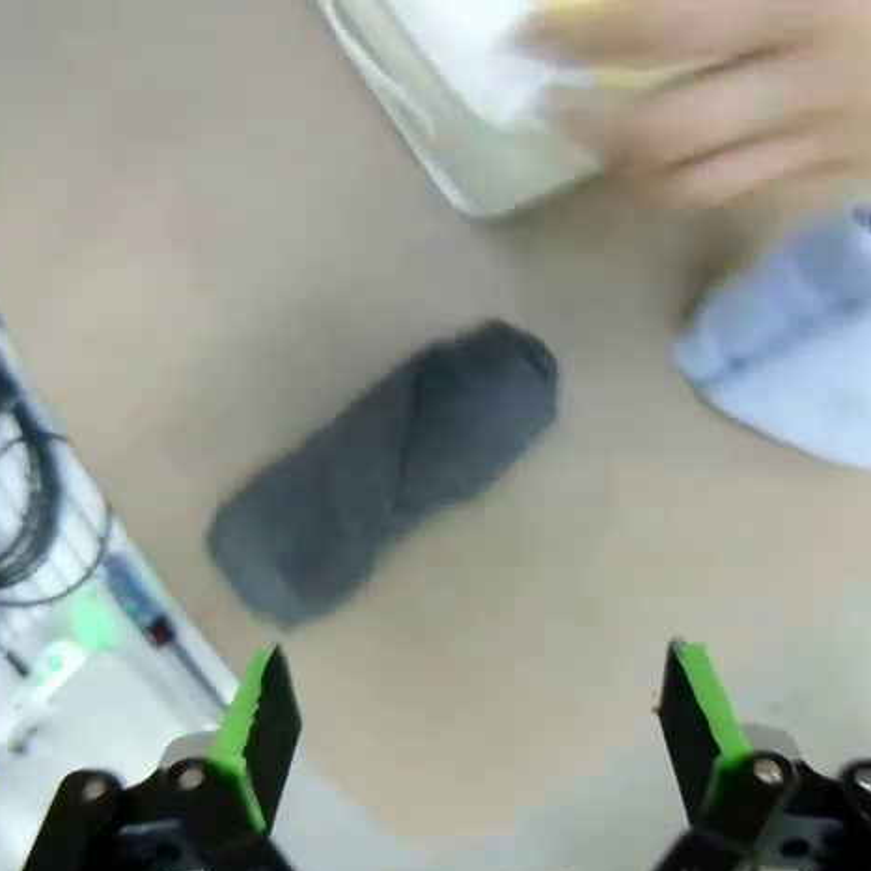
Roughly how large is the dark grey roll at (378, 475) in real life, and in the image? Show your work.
Actual size ≈ 20.5 cm
Edge pixels: (236, 588), (545, 345)
Size in the image = √((545 - 236)² + (588 - 345)²) = 393 px
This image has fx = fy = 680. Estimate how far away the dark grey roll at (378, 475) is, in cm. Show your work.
Depth = focal length · actual size / size in the image = 680 · 20.5 / 393 = 35.5 cm
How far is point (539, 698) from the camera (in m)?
0.441
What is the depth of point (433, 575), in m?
0.418
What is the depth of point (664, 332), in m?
0.410
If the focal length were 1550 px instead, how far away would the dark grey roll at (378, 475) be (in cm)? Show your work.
Depth = focal length · actual size / size in the image = 1550 · 20.5 / 393 = 80.9 cm
